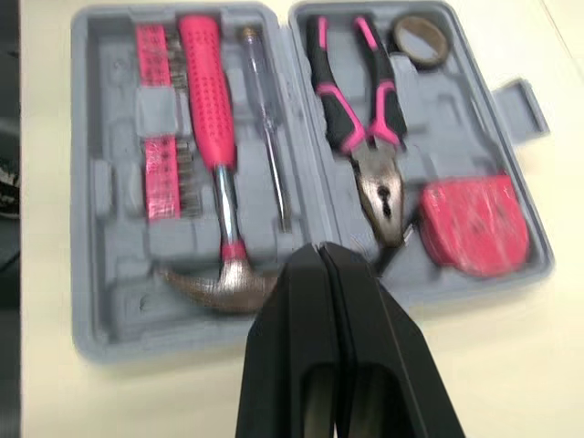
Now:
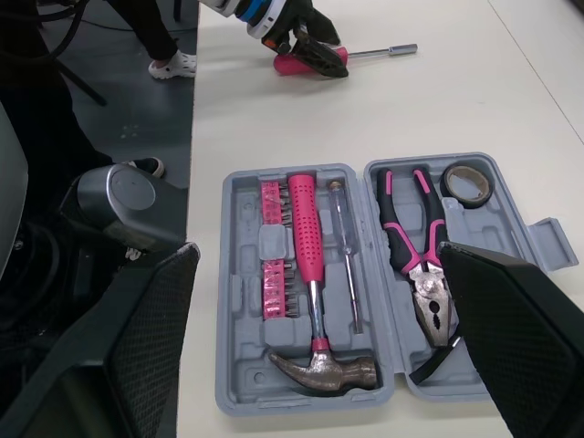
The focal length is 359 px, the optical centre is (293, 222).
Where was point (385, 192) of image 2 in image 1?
[318, 44]
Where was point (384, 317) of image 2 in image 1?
[320, 208]
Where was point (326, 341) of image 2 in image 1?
[241, 246]
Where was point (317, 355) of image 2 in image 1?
[228, 265]
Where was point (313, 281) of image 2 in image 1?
[220, 165]
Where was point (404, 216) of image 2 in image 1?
[343, 81]
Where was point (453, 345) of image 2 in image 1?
[405, 240]
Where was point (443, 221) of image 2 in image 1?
[392, 84]
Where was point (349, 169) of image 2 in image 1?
[267, 11]
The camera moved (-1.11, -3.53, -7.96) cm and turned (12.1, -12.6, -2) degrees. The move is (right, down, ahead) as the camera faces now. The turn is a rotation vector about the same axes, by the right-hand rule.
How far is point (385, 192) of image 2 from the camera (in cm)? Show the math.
Match in image 1: (318, 44)
Lens distortion: small
With the camera's turn undone = (318, 44) rotated by (-12.1, 12.6, 2) degrees = (400, 128)
Disparity in y = 128 − 192 = -64 px
Pixels from centre = 128 − 222 = -94 px
Depth = (focal length × move down − pixels from centre × move ahead) ÷ disparity = (359 × (-3.53) − (-94) × (-7.96)) ÷ (-64) = (-1267.27 − 748.24) ÷ (-64) = -2015.51 ÷ (-64) = 31.5 cm
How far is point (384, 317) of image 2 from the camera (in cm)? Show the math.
Match in image 1: (320, 208)
Lens distortion: small
With the camera's turn undone = (320, 208) rotated by (-12.1, 12.6, 2) degrees = (403, 288)
Disparity in y = 288 − 317 = -29 px
Pixels from centre = 288 − 222 = 66 px
Depth = (focal length × move down − pixels from centre × move ahead) ÷ disparity = (359 × (-3.53) − 66 × (-7.96)) ÷ (-29) = (-1267.27 − (-525.36)) ÷ (-29) = -741.91 ÷ (-29) = 25.6 cm
